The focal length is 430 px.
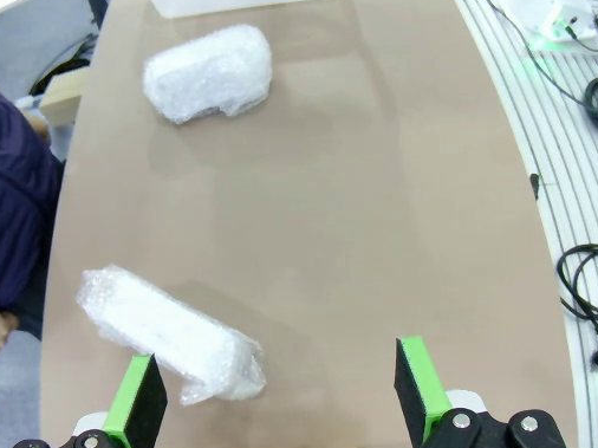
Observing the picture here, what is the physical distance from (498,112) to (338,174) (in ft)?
0.79

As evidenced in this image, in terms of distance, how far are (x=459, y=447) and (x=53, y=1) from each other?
2913 millimetres

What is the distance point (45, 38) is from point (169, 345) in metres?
2.38

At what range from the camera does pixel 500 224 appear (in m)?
0.46

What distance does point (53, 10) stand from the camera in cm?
206.3

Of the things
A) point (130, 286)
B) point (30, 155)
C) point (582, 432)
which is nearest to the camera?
point (130, 286)

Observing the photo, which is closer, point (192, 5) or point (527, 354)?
point (527, 354)

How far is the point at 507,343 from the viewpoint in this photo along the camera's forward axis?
40.4cm

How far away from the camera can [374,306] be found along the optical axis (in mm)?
429

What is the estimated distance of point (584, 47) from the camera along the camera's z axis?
72.5 cm

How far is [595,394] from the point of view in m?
0.49

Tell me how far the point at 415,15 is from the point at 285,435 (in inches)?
23.67

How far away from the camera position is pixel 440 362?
402 millimetres

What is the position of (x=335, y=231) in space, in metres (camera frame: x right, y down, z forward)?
(0.039, 0.008, 0.464)

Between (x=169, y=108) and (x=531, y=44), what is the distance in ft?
2.34

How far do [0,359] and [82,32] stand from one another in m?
1.69

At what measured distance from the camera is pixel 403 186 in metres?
0.48

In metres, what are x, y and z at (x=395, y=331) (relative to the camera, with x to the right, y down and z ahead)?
(0.098, 0.108, 0.418)

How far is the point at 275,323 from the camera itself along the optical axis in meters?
0.43

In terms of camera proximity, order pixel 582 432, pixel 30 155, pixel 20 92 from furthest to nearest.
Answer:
1. pixel 20 92
2. pixel 30 155
3. pixel 582 432

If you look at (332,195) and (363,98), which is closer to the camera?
(332,195)

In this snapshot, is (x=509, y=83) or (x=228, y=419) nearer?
(x=228, y=419)

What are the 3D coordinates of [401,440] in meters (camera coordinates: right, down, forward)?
(0.102, 0.209, 0.373)
